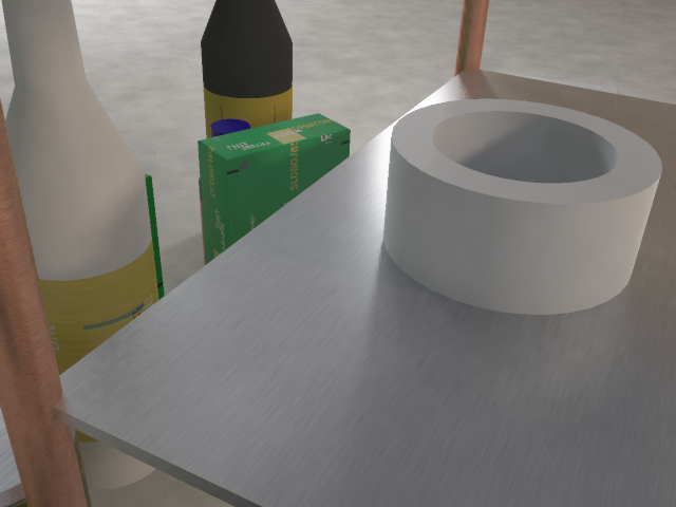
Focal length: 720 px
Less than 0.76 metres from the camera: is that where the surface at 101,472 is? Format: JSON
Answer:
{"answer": true}
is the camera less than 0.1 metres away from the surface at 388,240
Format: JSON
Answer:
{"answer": false}
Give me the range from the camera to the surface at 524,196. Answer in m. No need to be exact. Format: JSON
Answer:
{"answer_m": 0.26}
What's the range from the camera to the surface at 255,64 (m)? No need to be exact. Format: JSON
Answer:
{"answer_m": 0.58}
